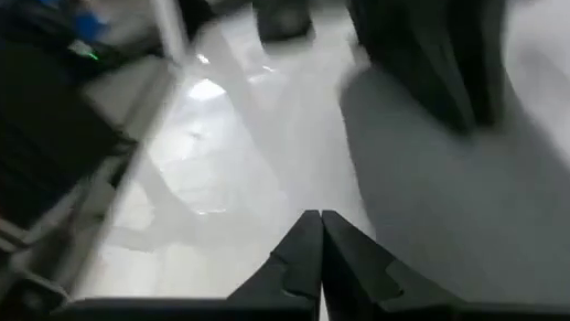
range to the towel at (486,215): 157 mm
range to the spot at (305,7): 188 mm
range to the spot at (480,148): 183 mm
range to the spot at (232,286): 193 mm
